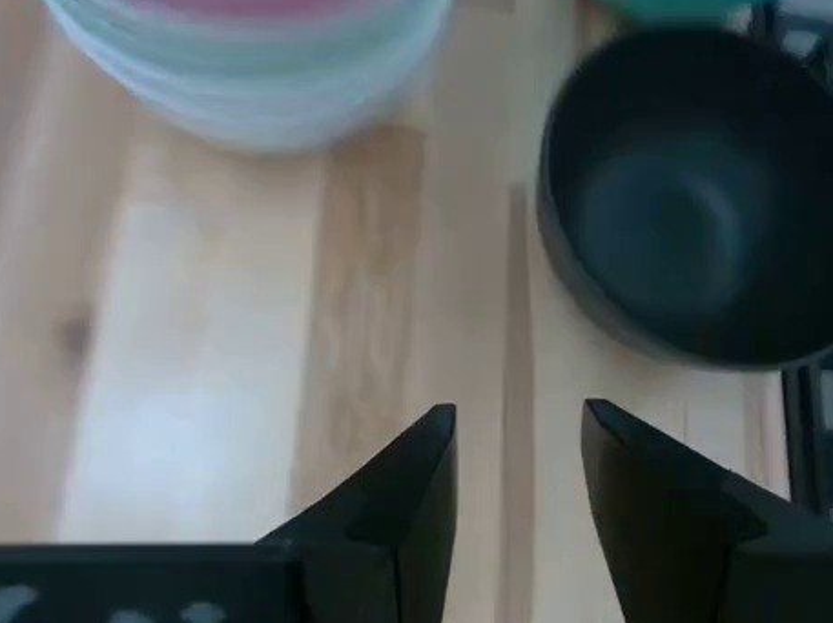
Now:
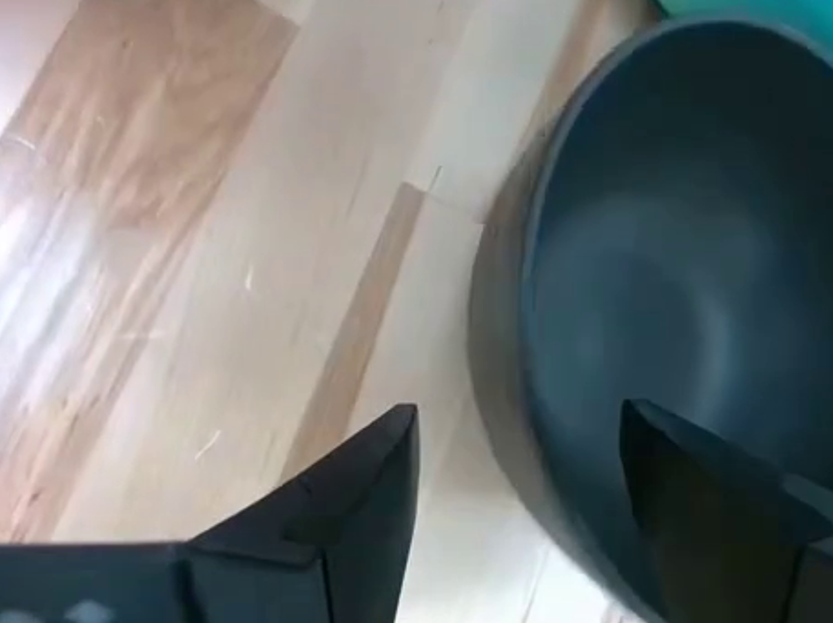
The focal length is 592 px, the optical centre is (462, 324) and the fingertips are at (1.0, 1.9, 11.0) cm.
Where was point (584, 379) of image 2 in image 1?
[647, 274]
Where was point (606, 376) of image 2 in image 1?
[658, 266]
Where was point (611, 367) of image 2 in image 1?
[659, 259]
